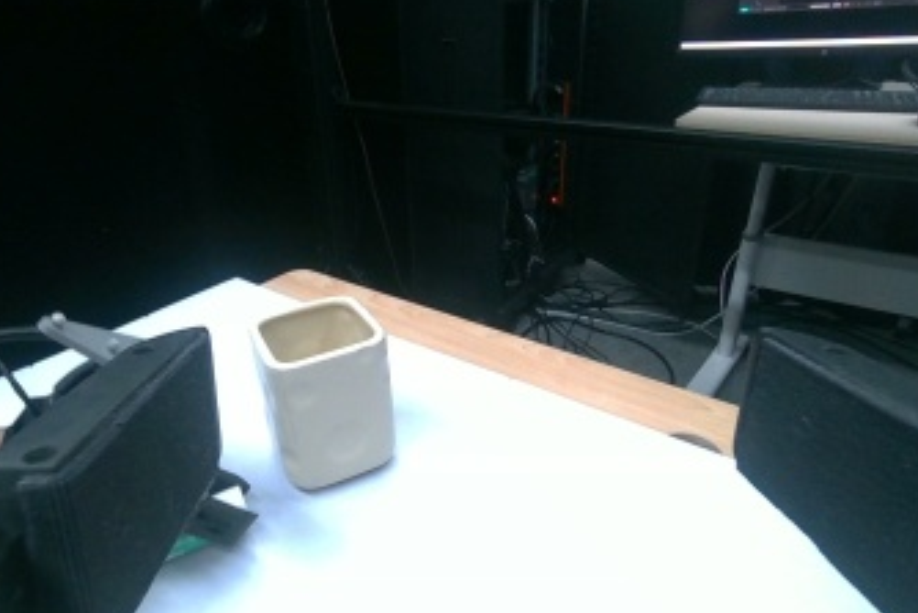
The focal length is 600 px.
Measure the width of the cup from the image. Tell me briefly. The cup has a width of 80 millimeters.
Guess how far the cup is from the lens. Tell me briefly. The camera depth at the cup is 371 millimeters.
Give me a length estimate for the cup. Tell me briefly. Tip to tip, the cup measures about 128 millimeters.
